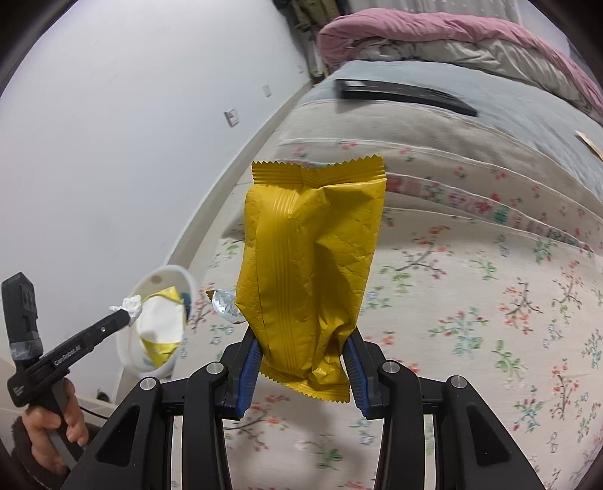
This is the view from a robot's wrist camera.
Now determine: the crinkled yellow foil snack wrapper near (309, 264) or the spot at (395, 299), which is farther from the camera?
spot at (395, 299)
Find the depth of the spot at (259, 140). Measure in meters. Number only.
1.177
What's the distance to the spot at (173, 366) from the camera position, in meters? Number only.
0.236
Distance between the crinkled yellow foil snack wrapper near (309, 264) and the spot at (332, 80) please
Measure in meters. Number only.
0.303
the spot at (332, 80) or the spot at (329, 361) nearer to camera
spot at (329, 361)
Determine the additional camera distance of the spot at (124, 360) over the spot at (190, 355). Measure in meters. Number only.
0.040
